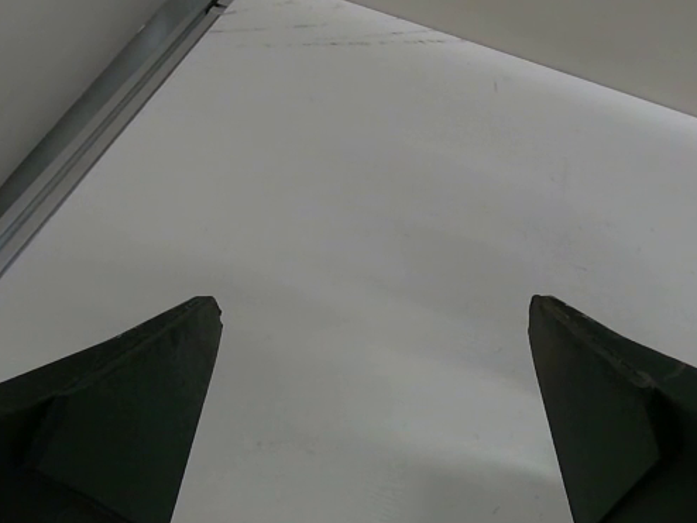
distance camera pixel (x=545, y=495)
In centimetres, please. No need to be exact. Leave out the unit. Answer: 34
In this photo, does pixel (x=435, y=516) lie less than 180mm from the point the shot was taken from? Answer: no
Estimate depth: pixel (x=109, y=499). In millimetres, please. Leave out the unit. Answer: 98
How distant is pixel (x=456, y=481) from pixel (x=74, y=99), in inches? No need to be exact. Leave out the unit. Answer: 19
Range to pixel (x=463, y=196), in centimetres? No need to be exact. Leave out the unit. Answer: 47
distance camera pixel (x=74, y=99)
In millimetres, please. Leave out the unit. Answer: 548
